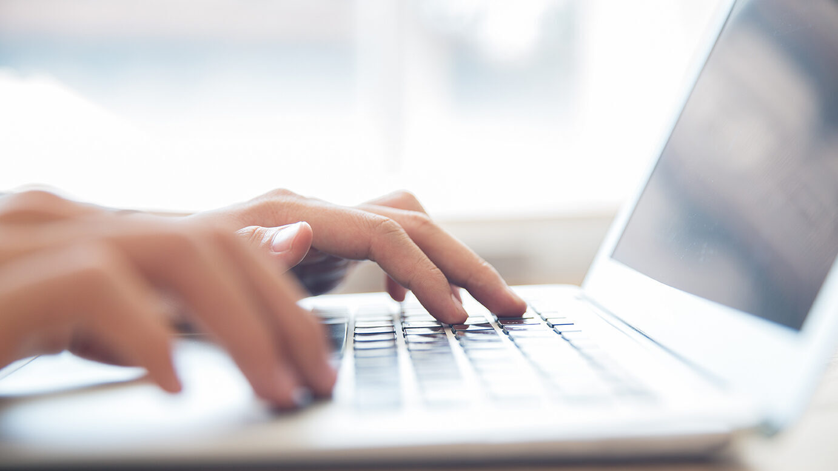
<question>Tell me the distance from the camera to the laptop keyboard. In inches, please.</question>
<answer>8.8 in</answer>
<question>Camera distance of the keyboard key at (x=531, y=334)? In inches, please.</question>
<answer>10.3 in</answer>
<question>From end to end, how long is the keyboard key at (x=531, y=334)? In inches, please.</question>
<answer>0.8 in</answer>
